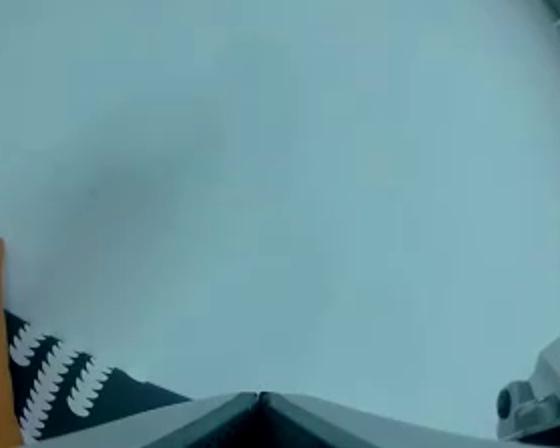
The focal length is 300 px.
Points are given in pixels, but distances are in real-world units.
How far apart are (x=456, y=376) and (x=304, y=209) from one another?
0.776 m

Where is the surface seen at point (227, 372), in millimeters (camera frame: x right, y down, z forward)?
(-111, 322, 604)

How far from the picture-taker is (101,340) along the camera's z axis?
0.516 m

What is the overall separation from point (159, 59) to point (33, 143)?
30.5 centimetres

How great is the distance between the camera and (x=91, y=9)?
1.663 feet

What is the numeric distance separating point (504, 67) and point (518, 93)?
12.3cm

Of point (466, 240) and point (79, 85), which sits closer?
point (79, 85)

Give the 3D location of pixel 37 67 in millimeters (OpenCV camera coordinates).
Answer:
(-478, -326, 472)

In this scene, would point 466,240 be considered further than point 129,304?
Yes

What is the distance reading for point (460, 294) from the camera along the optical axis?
870 millimetres

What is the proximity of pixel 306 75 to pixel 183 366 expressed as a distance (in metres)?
0.709

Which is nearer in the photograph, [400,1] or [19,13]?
[19,13]

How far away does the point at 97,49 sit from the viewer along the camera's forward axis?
20.38 inches

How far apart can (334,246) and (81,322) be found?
1.869 feet

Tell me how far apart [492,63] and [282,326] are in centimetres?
119.3

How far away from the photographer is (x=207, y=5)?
599mm

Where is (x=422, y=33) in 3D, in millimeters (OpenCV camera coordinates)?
(444, -594, 829)

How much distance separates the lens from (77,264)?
50.9 cm

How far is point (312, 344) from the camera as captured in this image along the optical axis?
2.214 feet

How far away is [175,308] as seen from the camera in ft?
1.879

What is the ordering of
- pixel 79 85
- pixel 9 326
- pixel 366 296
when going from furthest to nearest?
1. pixel 366 296
2. pixel 79 85
3. pixel 9 326

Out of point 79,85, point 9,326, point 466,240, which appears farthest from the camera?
point 466,240

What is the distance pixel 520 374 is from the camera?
104.2cm
